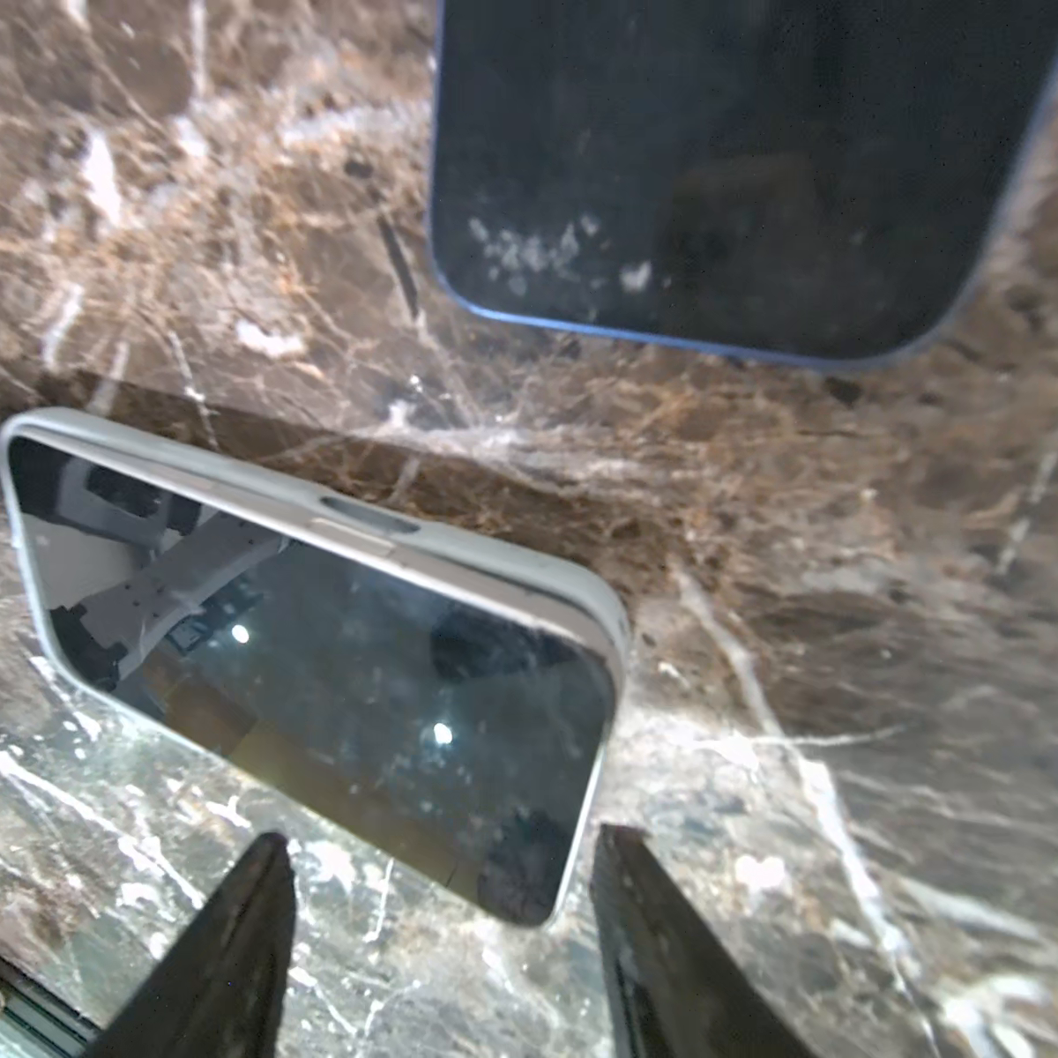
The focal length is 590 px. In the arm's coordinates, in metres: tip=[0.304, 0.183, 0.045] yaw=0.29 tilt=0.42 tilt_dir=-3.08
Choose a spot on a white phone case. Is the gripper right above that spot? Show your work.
White phone case: pixel (241, 491)
Where the gripper would land: (486, 763)
Gap right in the picture ~ -0.055 m
Gap up in the picture ~ 0.044 m
Picture right, in the arm's axes = (cos(yaw), sin(yaw)) = (cos(0.29), sin(0.29)) = (0.958, 0.286)
Picture up, in the arm's axes = (-sin(yaw), cos(yaw)) = (-0.286, 0.958)
Move = gap right * picture right + gap up * picture up = -0.055 * (0.958, 0.286) + 0.044 * (-0.286, 0.958) = (-0.065, 0.026) m
Target = tip + move = (0.304, 0.183) + (-0.065, 0.026) = (0.239, 0.209) m
Length of the move = sqrt((-0.065)**2 + 0.026**2) = 0.070 m
Lined up (within 0.02 m)? 0.070 >= 0.02, so no
